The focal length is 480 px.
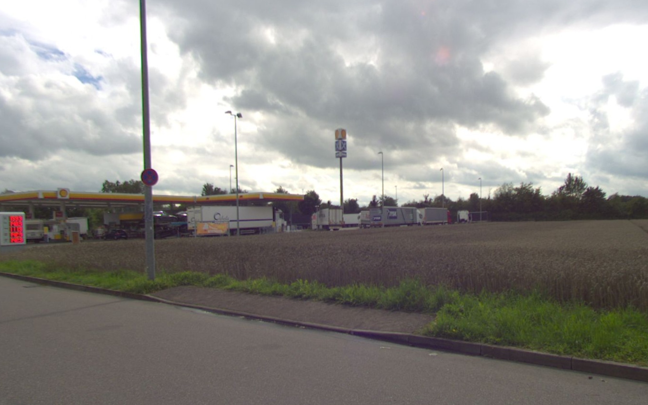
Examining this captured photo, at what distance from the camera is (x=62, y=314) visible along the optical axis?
363 inches

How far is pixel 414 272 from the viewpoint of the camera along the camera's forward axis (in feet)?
27.9

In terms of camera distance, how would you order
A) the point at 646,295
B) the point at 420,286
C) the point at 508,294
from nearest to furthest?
the point at 646,295 → the point at 508,294 → the point at 420,286

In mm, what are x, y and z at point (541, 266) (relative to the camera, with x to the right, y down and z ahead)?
(3391, 969, 7248)

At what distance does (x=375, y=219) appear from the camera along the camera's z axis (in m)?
78.6

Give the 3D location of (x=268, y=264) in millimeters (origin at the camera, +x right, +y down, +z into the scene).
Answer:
(-1545, 1681, 13380)

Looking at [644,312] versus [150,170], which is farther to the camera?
[150,170]

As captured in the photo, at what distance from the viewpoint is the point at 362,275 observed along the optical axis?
9372 mm

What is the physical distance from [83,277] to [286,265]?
26.2 feet

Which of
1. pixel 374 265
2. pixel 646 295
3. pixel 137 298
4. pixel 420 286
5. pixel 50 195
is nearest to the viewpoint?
pixel 646 295

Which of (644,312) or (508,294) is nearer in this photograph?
(644,312)

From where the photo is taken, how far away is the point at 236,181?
47900mm

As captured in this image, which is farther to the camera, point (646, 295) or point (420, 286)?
point (420, 286)

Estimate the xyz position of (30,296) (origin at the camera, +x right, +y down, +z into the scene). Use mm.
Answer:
(-7360, 2307, 12200)

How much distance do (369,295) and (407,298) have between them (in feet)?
2.12

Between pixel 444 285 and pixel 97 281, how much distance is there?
9.87 m

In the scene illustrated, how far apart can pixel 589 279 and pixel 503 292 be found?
119 cm

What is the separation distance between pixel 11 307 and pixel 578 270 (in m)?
11.0

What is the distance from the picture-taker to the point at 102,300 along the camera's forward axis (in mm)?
10982

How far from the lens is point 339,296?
843 cm

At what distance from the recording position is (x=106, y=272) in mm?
14351

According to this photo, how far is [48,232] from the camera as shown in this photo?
58.8 meters

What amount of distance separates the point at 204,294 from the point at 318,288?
283 centimetres
